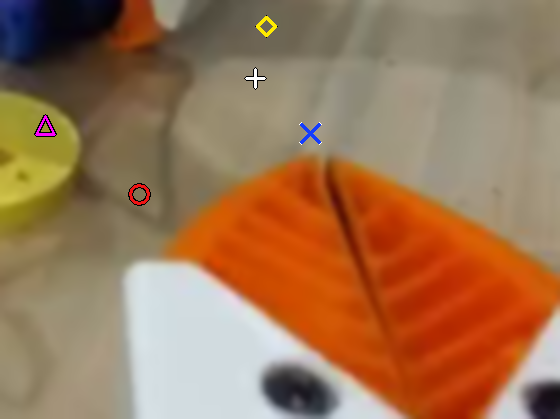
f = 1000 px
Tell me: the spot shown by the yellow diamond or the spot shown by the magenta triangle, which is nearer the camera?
The spot shown by the magenta triangle.
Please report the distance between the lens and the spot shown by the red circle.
451 millimetres.
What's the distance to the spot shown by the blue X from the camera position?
505 millimetres.
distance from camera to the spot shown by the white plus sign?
540 millimetres.
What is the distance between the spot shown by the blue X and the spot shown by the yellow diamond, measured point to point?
107 millimetres.
